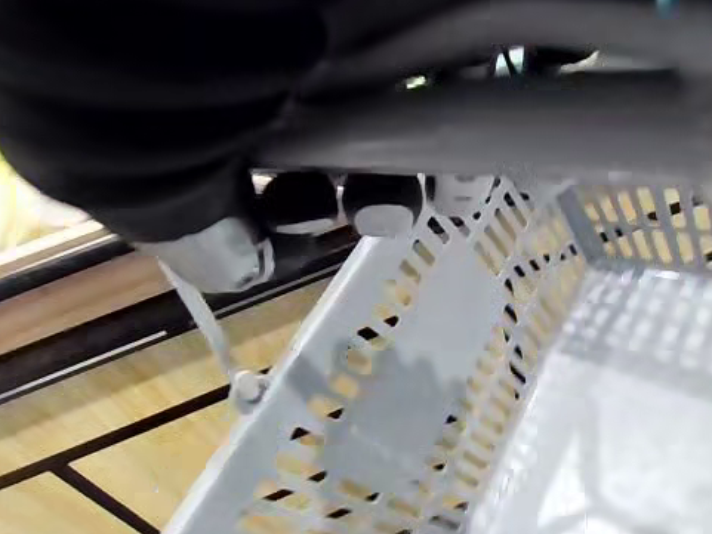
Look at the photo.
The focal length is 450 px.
I'd like to know the distance between the spot at (640, 164) and the spot at (452, 120). Give it in centimetres. A rough figure will do. Spell it out.
Answer: Three centimetres
What is the depth value of the spot at (308, 227) in centimetres? A rough figure will do. Spell it out.
Answer: Ten centimetres
Guess how far the spot at (690, 531) is from the lens. Give it in centimetres. A rough figure will do. Spell it out.
Answer: Twenty-three centimetres
which one closer to camera, the spot at (705, 253) or the spot at (452, 120)?
Answer: The spot at (452, 120)
The spot at (640, 164) — depth in centimetres? A rough figure will do. Spell it out.
Answer: Six centimetres
How far is the spot at (427, 460) from me, looking through this camera in centimetres? A rough figure will do. Spell it out.
Answer: Twenty-six centimetres
The spot at (595, 361) to the spot at (690, 531), how far in centimetres? A rough figure will do. Spell it out.
Answer: Ten centimetres
At what distance from the camera does the spot at (595, 361) appear in centimetres? A rough figure will do. Spell it out.
Answer: Twenty-eight centimetres
